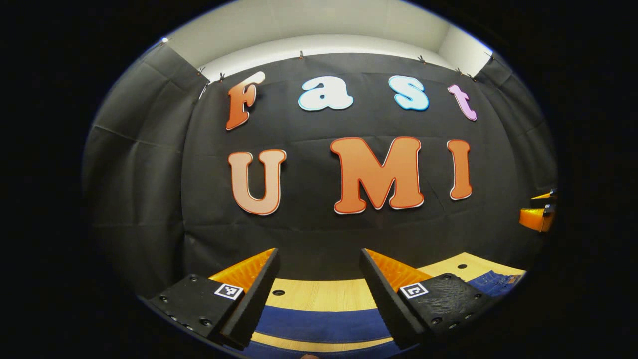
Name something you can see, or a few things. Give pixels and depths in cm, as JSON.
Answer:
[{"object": "pale wooden worktop", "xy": [319, 294], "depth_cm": 53.0}]

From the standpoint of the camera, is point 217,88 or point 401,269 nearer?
point 401,269

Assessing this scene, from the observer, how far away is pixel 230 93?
26.75 inches

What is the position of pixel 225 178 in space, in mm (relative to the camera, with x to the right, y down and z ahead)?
(-432, -25, 648)

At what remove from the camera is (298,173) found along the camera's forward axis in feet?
1.985

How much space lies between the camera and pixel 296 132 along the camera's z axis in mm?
611

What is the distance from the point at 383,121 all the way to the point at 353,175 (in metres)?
0.293

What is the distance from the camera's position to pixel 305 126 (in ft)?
1.999

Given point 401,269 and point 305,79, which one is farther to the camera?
point 305,79

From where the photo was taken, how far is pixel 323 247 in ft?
1.974

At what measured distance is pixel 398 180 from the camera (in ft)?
1.807

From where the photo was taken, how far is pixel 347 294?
513 mm

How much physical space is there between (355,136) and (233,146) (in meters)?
0.547

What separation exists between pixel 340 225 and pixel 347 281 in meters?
0.369

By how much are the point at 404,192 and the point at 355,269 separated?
42.9cm

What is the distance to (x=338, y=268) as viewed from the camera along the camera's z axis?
60.6 centimetres

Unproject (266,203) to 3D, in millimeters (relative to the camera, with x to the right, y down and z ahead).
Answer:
(-209, 94, 610)
